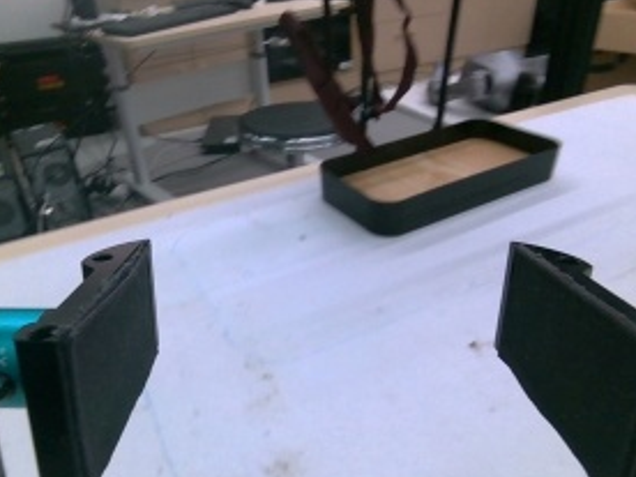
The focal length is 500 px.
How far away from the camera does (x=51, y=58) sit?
2.392m

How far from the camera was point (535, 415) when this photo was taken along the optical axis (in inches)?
9.49

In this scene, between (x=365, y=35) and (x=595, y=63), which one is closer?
(x=365, y=35)

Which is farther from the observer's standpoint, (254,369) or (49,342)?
(254,369)

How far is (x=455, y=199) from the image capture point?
0.399 meters

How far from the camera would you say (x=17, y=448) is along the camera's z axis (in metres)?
0.226

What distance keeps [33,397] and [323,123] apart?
1.285 metres

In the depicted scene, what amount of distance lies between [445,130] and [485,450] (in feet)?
1.129

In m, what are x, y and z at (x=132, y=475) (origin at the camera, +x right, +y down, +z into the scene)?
(-0.083, 0.106, 0.215)

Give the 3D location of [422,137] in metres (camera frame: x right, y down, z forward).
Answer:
(0.099, -0.097, 0.490)

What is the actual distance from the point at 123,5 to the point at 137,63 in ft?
0.853

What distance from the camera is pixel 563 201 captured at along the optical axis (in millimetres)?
423

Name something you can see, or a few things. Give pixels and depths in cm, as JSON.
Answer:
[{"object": "mat", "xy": [309, 353], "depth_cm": 27.9}]

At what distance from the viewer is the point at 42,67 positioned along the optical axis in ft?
7.859

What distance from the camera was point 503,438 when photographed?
0.753 feet

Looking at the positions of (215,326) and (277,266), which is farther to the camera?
(277,266)

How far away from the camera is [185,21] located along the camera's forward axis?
1446 mm

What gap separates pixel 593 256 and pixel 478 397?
0.162 meters
